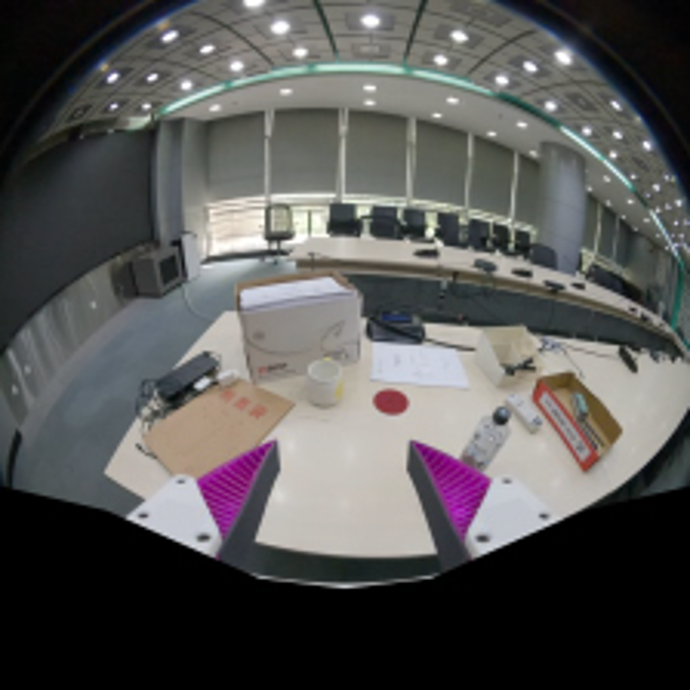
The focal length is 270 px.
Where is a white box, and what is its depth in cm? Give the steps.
Location: (297, 321)
Edge pixels: (244, 333), (363, 313)
Size in the image = √((363 − 244)² + (333 − 313)²) = 121 px
Real size ≈ 30.9 cm
Distance from the camera = focal length × real size ÷ size in the image = 270 × 30.9 ÷ 121 = 69.0 cm
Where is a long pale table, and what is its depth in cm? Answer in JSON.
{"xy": [340, 463], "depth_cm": 51.2}
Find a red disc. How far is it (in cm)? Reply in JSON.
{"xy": [389, 395], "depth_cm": 69.2}
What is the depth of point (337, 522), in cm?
39.9
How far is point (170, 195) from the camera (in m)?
3.288
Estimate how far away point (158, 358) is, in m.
2.056
